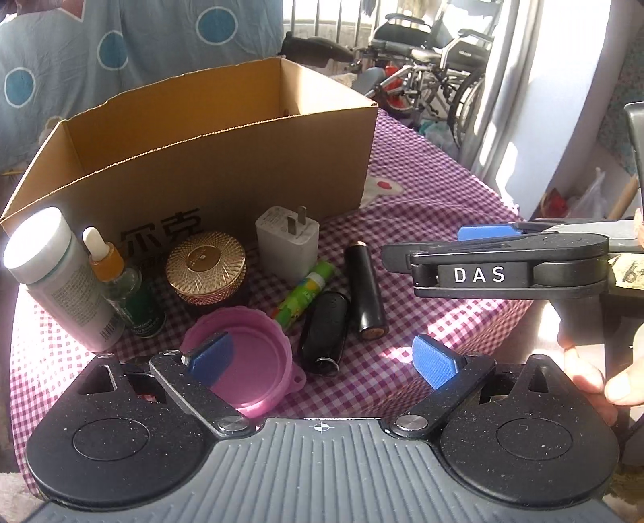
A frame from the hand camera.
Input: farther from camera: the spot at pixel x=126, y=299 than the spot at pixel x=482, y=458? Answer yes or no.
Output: yes
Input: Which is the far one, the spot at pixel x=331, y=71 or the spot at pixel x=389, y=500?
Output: the spot at pixel x=331, y=71
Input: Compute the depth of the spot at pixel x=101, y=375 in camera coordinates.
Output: approx. 7.2 cm
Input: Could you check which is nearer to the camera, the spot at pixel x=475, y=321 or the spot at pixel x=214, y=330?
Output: the spot at pixel x=214, y=330
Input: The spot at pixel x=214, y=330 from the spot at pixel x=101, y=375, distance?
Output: approx. 12.0 cm
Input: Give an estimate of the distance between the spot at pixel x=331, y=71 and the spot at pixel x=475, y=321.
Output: approx. 165.1 cm
